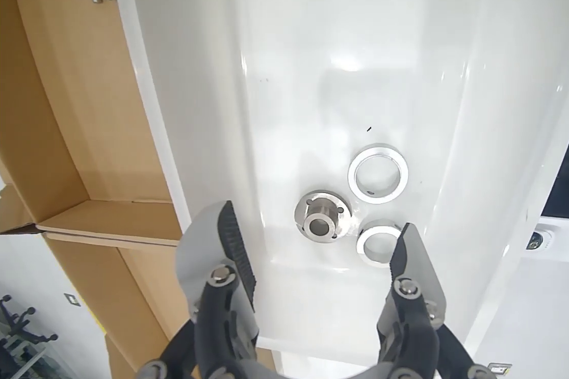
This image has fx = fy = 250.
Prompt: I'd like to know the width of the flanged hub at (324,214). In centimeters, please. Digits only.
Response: 5.6

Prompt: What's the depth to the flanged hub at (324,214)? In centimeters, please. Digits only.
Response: 21.8

